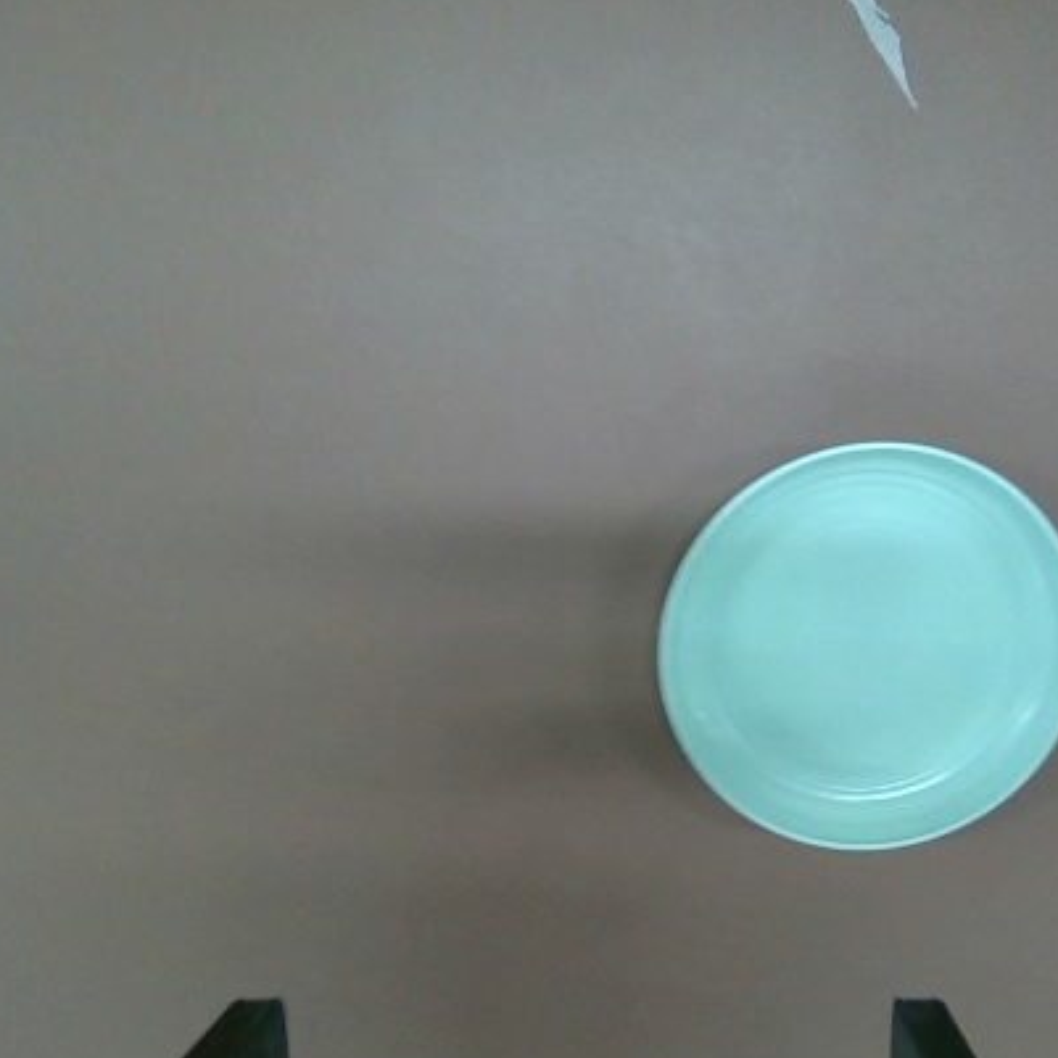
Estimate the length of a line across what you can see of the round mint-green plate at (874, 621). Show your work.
Physical span: about 19.6 cm
Opposite edges: (873, 444), (873, 848)
Span in the image = 848 - 444 = 404 px
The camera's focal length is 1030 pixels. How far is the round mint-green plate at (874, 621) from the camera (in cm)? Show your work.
Depth = focal length * physical span / span in the image = 1030 * 19.6 / 404 = 50.0 cm
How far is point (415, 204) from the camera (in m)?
0.450
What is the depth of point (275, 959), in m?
0.544
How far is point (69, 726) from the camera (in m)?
0.512
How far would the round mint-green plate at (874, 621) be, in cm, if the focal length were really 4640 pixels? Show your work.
Depth = focal length * physical span / span in the image = 4640 * 19.6 / 404 = 225.1 cm
